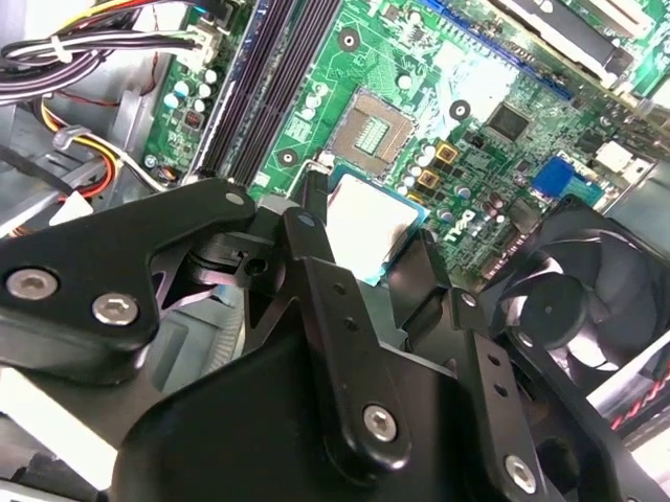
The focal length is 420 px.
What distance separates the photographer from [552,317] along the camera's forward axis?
187 mm

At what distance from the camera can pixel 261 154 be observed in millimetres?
246

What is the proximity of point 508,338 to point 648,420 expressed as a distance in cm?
8.2

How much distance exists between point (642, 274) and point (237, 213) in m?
0.160

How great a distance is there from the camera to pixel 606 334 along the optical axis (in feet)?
0.550

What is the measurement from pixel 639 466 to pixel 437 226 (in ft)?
0.655

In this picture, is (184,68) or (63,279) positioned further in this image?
(184,68)

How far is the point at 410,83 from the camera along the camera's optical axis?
0.231 metres

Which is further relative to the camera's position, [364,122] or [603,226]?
[364,122]

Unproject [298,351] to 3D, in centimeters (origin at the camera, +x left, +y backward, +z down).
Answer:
(0.6, -7.6, 1.9)

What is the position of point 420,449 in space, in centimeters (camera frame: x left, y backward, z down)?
(-1.5, -7.0, 3.4)

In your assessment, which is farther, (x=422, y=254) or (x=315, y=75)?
(x=315, y=75)

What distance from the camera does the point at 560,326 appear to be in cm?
18.1

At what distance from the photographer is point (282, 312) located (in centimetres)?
9.3

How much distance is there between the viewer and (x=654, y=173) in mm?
211

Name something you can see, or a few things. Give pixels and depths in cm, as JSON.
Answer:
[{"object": "cpu", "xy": [370, 222], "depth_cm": 14.9}, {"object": "bare socket", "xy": [376, 128], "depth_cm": 24.4}, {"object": "black fan", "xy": [571, 303], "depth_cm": 18.1}]

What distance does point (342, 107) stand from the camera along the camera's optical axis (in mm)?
239

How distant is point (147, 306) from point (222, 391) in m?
0.019
